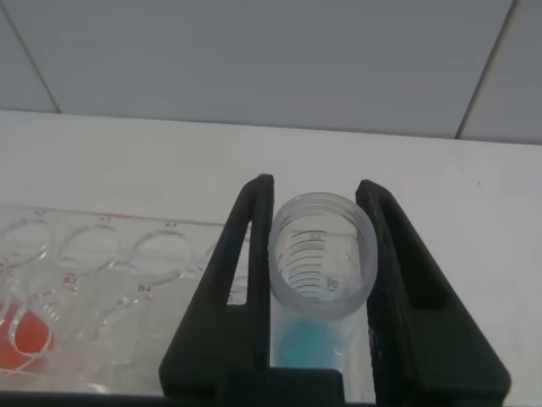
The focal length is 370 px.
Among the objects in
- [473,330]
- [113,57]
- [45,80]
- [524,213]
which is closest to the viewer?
[473,330]

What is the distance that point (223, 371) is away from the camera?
0.06 metres

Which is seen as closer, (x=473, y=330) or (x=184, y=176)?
(x=473, y=330)

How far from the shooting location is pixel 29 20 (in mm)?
320

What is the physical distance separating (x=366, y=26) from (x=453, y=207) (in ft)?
0.51

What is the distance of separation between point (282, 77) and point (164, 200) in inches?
5.77

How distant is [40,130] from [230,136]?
19.5cm

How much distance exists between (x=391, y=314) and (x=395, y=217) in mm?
30

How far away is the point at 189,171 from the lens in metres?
0.33

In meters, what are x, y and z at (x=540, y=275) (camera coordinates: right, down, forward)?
(0.183, 0.049, 0.240)

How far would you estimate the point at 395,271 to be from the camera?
0.281ft

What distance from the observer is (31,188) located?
1.060ft

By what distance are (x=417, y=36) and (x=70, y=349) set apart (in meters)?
0.32

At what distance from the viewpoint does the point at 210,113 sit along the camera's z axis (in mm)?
361

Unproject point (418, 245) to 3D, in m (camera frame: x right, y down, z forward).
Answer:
(0.037, 0.011, 0.090)

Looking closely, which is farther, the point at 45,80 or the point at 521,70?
the point at 45,80

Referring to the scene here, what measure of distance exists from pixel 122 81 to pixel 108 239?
0.528ft

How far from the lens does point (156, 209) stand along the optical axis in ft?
0.98

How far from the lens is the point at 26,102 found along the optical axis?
15.23 inches

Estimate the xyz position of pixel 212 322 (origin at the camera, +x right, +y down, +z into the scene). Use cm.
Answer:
(-1.2, 2.4, 7.4)

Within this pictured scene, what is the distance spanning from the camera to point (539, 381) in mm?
195

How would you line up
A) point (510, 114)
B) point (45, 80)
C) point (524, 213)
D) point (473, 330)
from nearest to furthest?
point (473, 330)
point (524, 213)
point (510, 114)
point (45, 80)

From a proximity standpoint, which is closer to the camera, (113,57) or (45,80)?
(113,57)
